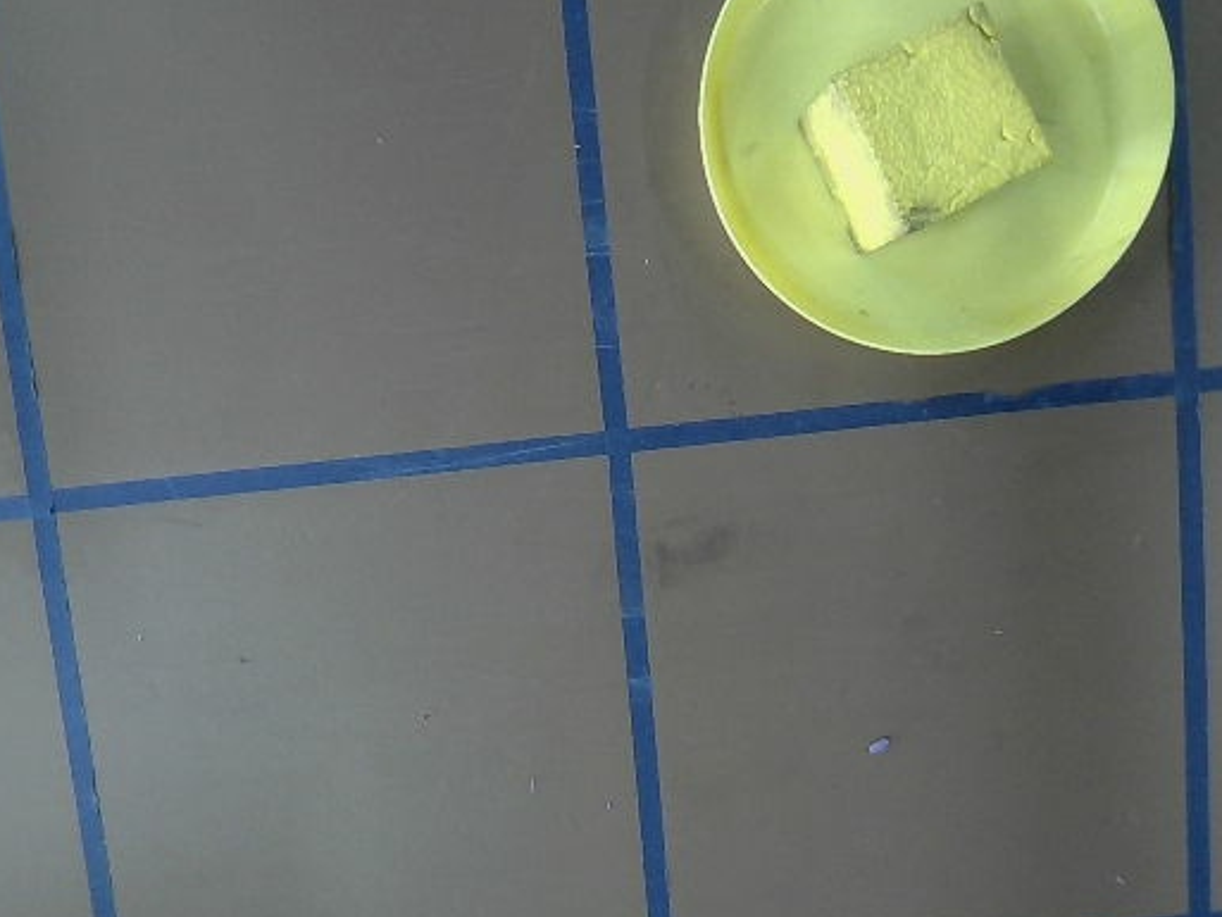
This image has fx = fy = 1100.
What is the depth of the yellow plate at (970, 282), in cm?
43.1
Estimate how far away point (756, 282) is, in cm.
45.2
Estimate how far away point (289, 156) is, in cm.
44.5
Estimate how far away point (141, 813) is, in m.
0.482
